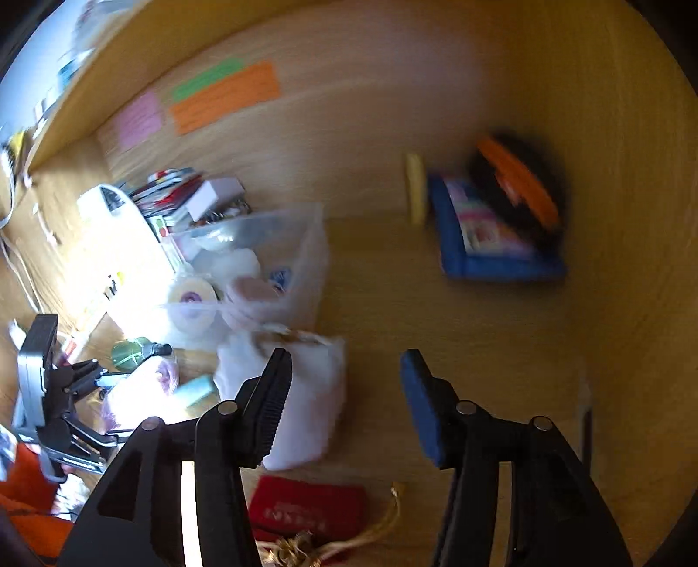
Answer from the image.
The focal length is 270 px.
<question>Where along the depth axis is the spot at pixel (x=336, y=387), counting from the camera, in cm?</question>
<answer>approximately 16.2 cm</answer>
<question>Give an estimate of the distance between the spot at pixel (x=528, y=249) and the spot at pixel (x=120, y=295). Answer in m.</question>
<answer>approximately 0.460 m</answer>
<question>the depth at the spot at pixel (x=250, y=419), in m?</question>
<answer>approximately 0.070 m</answer>
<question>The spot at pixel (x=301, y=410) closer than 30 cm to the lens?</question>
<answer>yes</answer>
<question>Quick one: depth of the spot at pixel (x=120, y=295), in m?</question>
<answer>approximately 0.253 m</answer>
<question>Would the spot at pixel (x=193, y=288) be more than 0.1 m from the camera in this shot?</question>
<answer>yes</answer>
